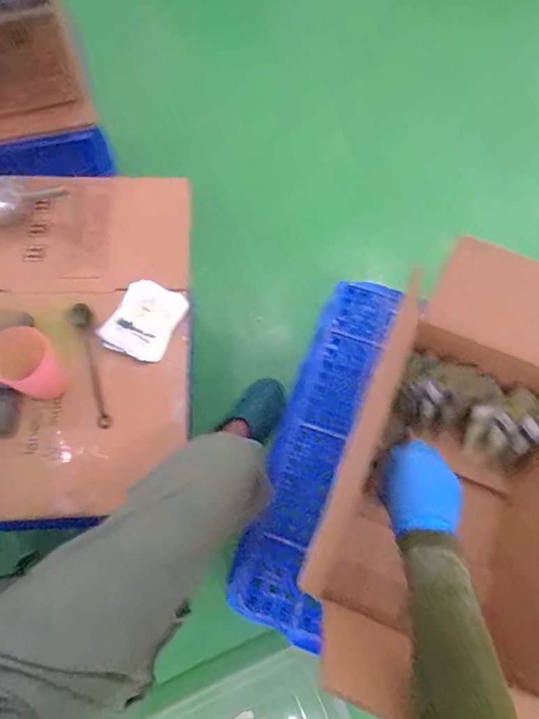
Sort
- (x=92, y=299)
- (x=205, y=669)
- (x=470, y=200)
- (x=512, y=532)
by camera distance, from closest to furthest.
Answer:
(x=512, y=532) < (x=92, y=299) < (x=205, y=669) < (x=470, y=200)

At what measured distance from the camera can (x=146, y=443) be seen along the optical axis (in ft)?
2.301

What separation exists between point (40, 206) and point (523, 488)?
2.909ft

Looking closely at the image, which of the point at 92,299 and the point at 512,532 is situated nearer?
the point at 512,532

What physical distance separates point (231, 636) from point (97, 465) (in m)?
0.517

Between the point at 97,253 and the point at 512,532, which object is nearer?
the point at 512,532

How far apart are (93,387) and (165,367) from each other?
0.375 feet

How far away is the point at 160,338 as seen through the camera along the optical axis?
0.776 metres

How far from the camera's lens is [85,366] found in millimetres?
747

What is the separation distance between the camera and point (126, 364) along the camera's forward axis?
0.757m

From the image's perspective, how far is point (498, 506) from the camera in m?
0.682

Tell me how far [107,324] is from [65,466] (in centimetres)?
23.2

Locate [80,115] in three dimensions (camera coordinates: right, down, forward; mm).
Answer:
(-390, -504, 977)

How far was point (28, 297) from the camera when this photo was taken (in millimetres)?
779

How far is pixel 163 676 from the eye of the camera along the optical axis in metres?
0.910

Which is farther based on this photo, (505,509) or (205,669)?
(205,669)

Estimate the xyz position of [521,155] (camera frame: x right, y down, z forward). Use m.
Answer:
(0.978, -0.791, 1.833)

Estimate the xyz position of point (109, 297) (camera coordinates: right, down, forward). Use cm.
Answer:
(-26.6, -10.3, 78.8)

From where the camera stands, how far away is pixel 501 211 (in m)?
1.827

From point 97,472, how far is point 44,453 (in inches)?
3.27

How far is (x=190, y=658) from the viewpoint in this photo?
929 mm

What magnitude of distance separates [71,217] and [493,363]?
710mm

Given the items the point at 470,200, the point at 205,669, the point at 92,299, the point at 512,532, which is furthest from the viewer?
the point at 470,200
